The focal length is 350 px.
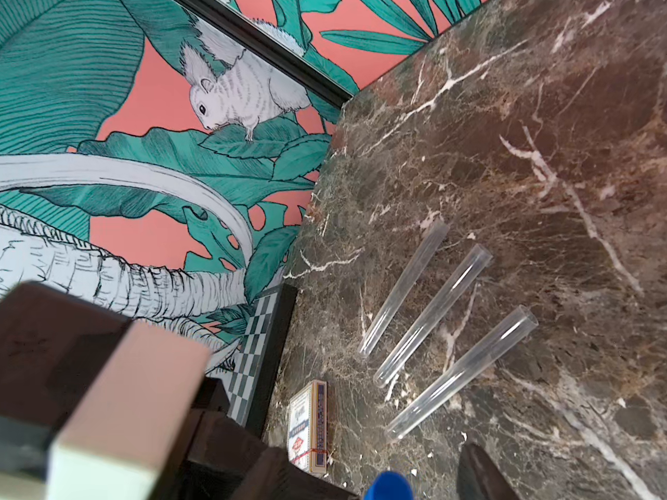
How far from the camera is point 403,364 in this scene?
11.84 inches

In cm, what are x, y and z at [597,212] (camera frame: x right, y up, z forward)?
(15.8, 2.1, 19.5)

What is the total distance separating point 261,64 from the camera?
692 millimetres

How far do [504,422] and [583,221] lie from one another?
0.125 meters

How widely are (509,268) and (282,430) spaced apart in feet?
1.177

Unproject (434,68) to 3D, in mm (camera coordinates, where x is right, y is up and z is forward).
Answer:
(127, 209, 426)

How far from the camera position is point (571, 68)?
0.245m

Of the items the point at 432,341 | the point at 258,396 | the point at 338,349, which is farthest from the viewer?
the point at 258,396

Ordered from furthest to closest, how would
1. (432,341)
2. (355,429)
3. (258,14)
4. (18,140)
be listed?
(258,14)
(18,140)
(355,429)
(432,341)

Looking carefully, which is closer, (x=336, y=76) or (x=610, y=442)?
(x=610, y=442)

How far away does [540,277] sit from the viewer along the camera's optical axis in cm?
21.2

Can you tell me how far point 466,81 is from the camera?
1.171ft

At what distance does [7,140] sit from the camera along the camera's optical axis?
0.557 m

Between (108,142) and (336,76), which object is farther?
(336,76)

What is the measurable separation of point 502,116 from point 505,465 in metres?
0.251

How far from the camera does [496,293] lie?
238 mm

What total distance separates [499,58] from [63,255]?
0.660 metres

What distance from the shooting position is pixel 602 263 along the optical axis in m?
0.182

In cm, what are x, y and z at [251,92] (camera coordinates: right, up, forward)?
(-15.1, 27.8, 68.7)

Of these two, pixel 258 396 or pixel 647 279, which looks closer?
pixel 647 279

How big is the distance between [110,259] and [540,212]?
0.635 meters

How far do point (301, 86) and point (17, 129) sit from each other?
450 mm

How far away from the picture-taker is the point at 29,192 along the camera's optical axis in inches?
22.45
